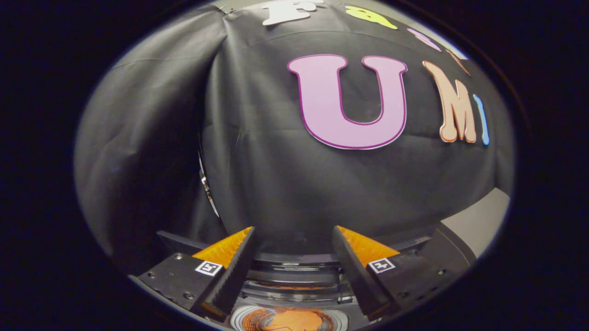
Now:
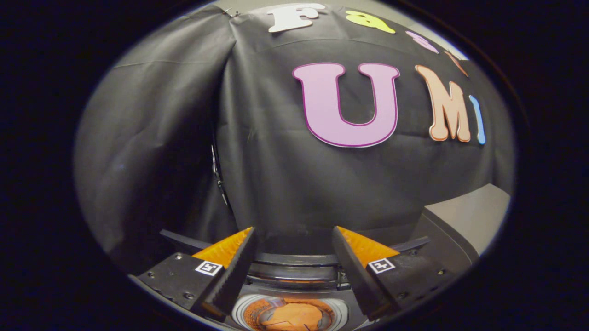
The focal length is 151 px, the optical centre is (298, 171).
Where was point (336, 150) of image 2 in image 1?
[337, 152]
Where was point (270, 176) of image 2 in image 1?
[263, 181]
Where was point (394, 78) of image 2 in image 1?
[401, 73]
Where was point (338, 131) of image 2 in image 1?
[339, 130]
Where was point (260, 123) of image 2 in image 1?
[251, 122]
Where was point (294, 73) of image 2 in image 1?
[290, 66]
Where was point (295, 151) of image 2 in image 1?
[291, 153]
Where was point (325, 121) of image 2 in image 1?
[325, 119]
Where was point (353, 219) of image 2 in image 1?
[354, 226]
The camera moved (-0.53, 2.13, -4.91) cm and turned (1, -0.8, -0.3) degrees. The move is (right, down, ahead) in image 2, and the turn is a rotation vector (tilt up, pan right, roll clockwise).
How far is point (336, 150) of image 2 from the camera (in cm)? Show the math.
Match in image 1: (337, 152)
Lens distortion: small
With the camera's turn undone = (337, 152) rotated by (-1, 0.8, 0.3) degrees = (339, 155)
Shift in y = 155 - 150 = 5 px, too small to triangulate
Depth ≈ 41.3 cm
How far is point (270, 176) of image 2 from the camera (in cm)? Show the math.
Match in image 1: (263, 181)
Lens distortion: small
With the camera's turn undone = (263, 181) rotated by (-1, 0.8, 0.3) degrees = (265, 183)
Shift in y = 183 - 176 = 7 px, too small to triangulate
Depth ≈ 45.6 cm
